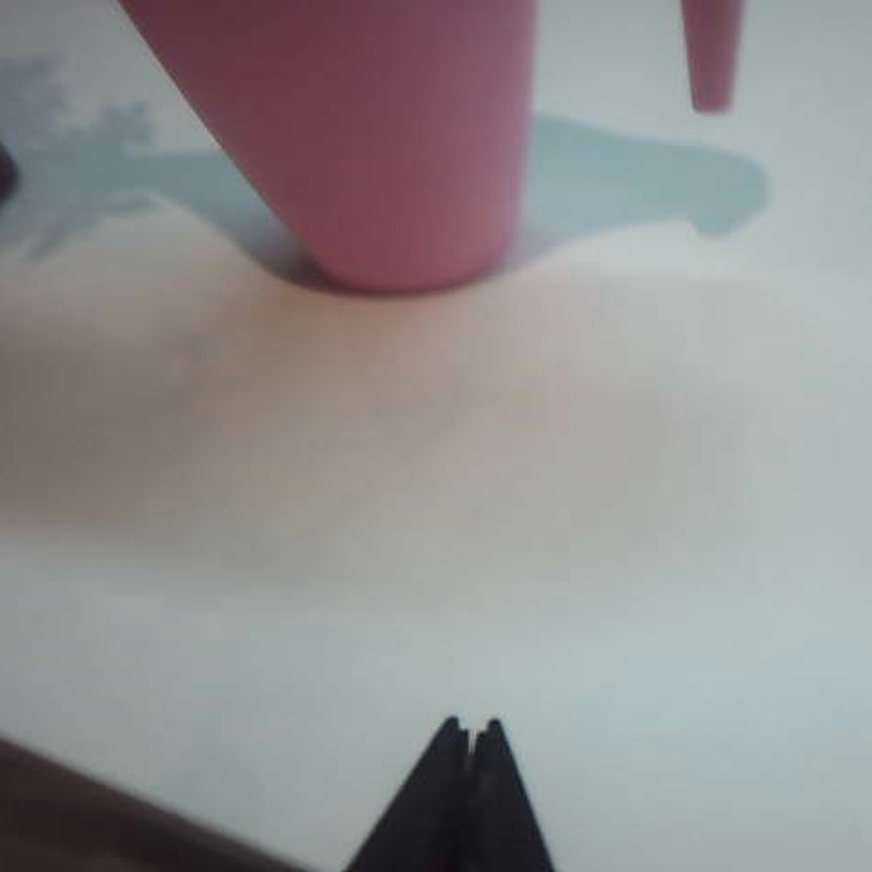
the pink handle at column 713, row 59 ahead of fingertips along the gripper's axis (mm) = 208
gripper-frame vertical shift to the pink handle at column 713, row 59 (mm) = up by 48
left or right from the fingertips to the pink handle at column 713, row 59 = right
